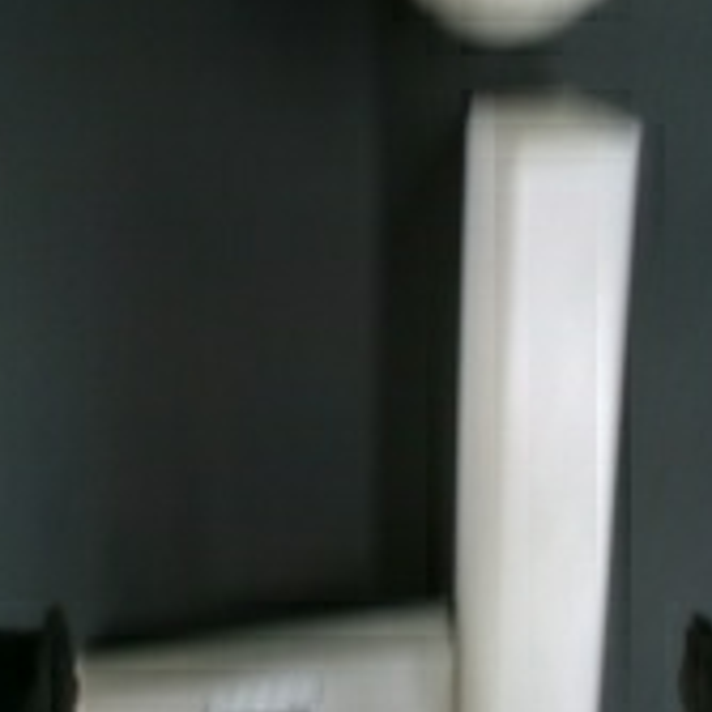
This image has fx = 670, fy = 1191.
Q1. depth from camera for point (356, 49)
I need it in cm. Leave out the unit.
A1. 13.7

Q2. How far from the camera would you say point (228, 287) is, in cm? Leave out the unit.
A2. 14.4

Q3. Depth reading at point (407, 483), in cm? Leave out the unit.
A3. 15.7

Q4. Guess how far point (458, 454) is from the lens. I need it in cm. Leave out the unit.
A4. 15.4

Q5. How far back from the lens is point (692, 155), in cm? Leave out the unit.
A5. 15.0

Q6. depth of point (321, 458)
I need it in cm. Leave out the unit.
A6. 15.3

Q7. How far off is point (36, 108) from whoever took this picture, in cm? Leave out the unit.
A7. 13.2

